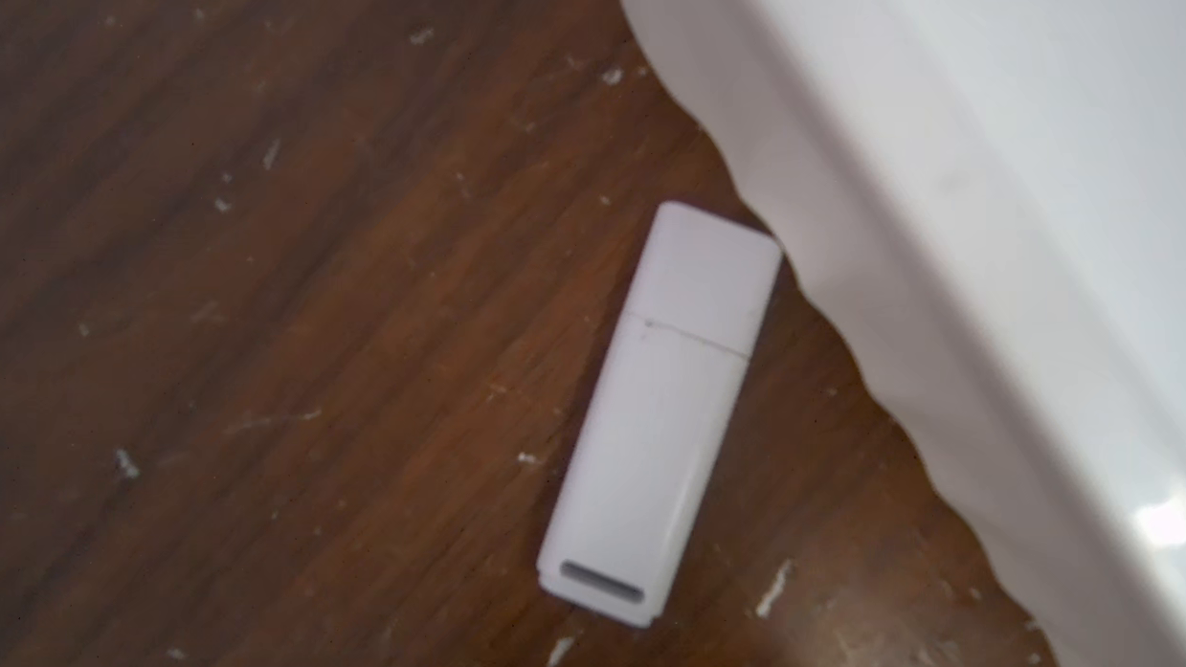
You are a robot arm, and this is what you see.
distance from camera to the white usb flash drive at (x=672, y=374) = 4 in.
